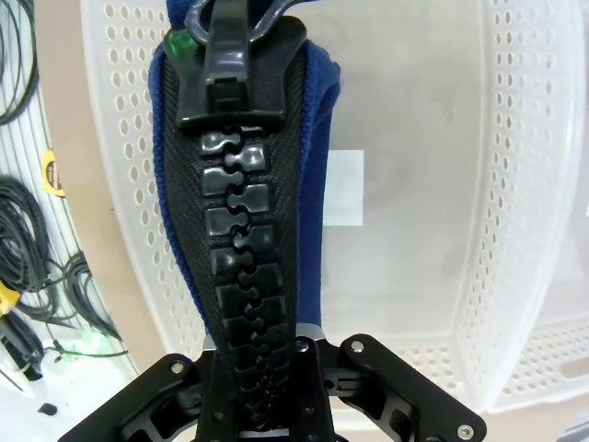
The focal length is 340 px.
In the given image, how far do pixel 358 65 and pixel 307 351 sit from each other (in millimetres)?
170

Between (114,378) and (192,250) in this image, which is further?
(114,378)

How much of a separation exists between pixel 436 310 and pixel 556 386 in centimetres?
11.3

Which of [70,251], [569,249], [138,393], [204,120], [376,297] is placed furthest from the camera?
[70,251]

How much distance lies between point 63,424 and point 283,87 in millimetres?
528

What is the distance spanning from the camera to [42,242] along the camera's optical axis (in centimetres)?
35.7

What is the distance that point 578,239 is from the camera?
6.02 inches

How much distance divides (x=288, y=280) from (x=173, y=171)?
0.105 feet

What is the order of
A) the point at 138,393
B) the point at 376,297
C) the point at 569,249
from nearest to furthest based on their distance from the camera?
the point at 138,393 < the point at 569,249 < the point at 376,297

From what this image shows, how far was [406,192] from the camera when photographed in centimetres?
20.9

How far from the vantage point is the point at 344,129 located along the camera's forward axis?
0.21 metres

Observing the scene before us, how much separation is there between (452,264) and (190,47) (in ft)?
0.70

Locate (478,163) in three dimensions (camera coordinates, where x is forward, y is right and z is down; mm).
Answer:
(184, 118, -42)

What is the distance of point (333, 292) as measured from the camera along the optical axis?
0.26m

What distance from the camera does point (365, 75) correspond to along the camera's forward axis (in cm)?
18.8

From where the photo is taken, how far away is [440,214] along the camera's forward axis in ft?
0.68

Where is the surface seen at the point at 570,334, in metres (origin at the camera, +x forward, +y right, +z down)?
(0.175, 0.208, 0.077)

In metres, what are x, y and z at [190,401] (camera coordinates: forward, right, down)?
(0.089, -0.030, 0.051)

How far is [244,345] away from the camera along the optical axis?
7.0 centimetres

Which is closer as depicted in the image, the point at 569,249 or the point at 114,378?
the point at 569,249

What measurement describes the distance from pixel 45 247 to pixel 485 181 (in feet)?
1.58

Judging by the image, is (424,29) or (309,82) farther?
(424,29)

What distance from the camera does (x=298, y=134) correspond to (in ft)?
0.22
